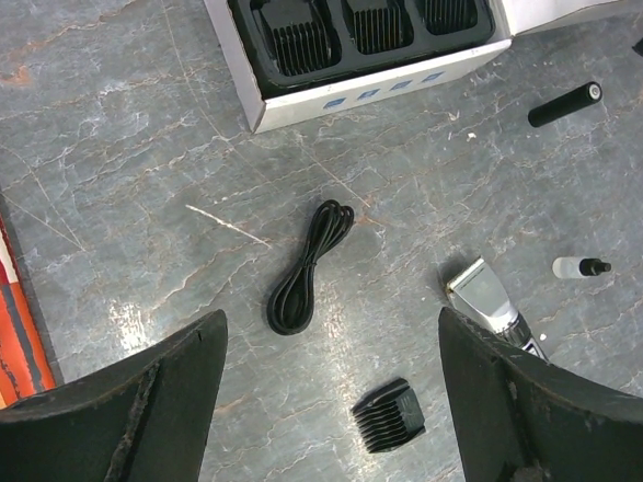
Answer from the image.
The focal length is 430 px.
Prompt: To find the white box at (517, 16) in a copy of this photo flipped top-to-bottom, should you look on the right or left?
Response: right

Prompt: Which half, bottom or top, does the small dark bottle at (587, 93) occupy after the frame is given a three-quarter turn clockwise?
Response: top

